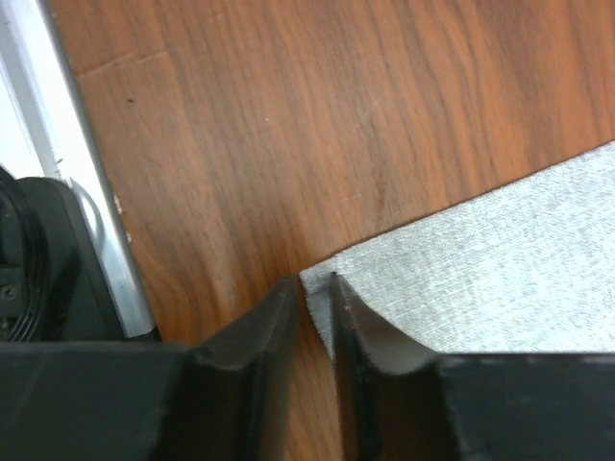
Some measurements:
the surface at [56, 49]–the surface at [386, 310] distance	16.0 cm
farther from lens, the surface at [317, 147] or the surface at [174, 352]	the surface at [317, 147]
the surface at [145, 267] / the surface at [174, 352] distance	12.5 cm
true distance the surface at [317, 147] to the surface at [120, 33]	8.3 cm
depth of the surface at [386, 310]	15.7 cm
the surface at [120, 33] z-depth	13.7 cm
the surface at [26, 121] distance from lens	13.6 cm
